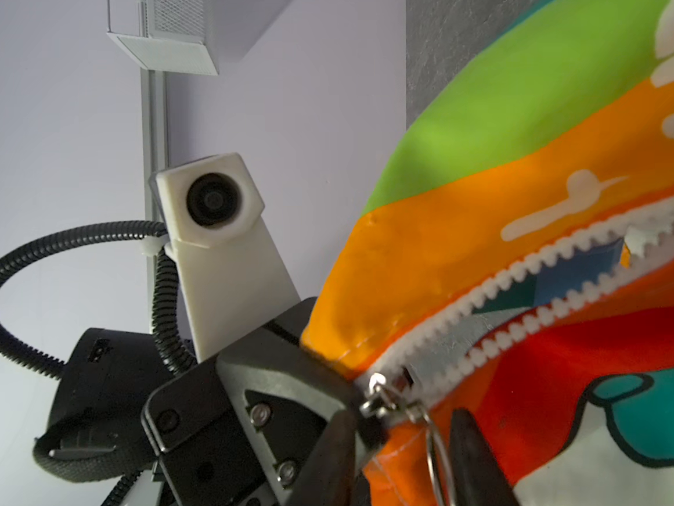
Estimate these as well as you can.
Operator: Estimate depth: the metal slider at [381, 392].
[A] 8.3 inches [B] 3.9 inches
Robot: [B] 3.9 inches
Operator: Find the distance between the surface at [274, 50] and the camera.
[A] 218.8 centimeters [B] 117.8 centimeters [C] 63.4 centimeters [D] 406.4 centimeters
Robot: [C] 63.4 centimeters
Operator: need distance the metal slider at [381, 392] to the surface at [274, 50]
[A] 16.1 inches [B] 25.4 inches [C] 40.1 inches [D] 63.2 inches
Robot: [B] 25.4 inches
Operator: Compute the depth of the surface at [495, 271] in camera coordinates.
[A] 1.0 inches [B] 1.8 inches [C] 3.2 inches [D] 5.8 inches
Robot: [C] 3.2 inches
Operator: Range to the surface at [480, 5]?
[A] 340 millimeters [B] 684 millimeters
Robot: [A] 340 millimeters
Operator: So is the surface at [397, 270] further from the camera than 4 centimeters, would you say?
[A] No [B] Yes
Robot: [B] Yes
